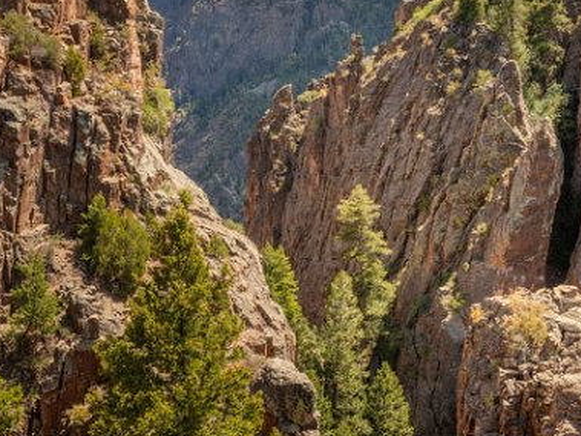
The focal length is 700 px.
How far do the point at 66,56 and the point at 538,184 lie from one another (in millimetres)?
35601

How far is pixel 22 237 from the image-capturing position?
36.8 m

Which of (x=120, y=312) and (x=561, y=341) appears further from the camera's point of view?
(x=120, y=312)

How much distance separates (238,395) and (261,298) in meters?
18.8

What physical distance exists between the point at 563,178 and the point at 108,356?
1865 inches

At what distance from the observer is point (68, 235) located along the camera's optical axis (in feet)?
126

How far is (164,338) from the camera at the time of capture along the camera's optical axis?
2266 centimetres

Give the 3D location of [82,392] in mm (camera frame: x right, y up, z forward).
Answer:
(-9904, -8244, 33974)

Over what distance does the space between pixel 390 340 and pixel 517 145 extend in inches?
784

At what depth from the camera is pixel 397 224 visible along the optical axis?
68.6 m

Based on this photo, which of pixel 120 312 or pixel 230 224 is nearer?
pixel 120 312

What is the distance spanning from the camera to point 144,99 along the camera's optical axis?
165ft

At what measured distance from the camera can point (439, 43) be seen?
75.1 metres

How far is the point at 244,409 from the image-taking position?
23736 mm

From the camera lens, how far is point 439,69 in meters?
72.2

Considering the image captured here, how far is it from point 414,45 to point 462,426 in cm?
5848

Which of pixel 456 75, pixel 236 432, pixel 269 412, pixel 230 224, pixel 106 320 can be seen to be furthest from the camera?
pixel 456 75

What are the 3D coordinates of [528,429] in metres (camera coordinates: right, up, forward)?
(7.91, -7.00, 23.72)

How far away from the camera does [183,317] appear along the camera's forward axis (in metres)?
23.1

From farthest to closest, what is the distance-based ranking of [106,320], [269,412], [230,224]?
[230,224]
[106,320]
[269,412]

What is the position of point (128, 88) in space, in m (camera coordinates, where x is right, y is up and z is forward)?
(-10.22, 8.17, 44.11)

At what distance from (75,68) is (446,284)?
3439cm

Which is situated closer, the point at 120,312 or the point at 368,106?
the point at 120,312
